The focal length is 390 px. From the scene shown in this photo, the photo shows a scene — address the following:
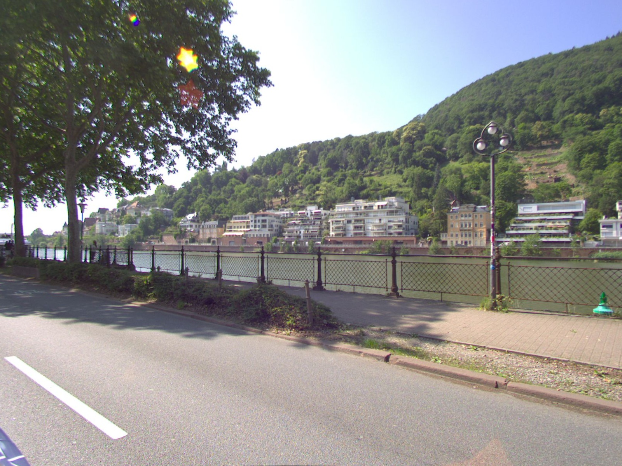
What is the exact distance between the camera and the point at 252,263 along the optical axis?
540 inches

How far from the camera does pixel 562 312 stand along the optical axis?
317 inches

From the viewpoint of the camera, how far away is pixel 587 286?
7.78m

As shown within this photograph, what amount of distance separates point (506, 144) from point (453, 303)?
11.7 ft

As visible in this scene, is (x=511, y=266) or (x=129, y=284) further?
(x=129, y=284)

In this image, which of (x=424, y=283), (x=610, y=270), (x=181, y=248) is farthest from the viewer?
(x=181, y=248)

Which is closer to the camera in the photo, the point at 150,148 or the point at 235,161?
the point at 235,161

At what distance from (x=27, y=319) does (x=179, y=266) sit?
9.36m

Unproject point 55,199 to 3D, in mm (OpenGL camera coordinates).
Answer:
(-25097, 3210, -36840)

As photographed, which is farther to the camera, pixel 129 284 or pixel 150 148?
pixel 150 148

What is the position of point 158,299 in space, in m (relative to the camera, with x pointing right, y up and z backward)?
(-3.94, -1.68, -9.83)

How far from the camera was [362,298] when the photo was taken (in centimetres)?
1024

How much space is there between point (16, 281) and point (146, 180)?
14.0 meters

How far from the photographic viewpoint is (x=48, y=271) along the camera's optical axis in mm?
14983

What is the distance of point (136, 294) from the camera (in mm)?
10622

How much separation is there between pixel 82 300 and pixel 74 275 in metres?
3.36

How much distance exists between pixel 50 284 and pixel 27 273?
3956 mm

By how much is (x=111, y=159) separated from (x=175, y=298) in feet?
83.5

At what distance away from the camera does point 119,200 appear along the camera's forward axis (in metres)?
32.4

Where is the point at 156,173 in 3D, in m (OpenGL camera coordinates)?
(-10.32, 3.88, -25.33)

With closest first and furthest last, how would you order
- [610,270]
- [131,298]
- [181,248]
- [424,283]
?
[610,270]
[424,283]
[131,298]
[181,248]

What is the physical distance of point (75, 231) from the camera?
19118 mm

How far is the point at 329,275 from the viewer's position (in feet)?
38.6
